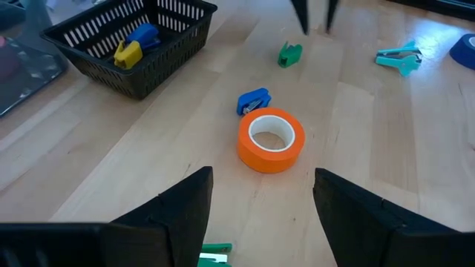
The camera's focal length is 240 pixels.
Is it left or right that the blue stapler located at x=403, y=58 needs to move in order to be horizontally centred in the image?
left

Which horizontal direction does the orange tape roll take toward the blue stapler in this image, right or left?
right

Based on the photo, is the orange tape roll narrow enough to grip with fingers that open to 0.09 m? True or false?
true

which way does the orange tape roll move in the image to get to the blue stapler, up or down?
up

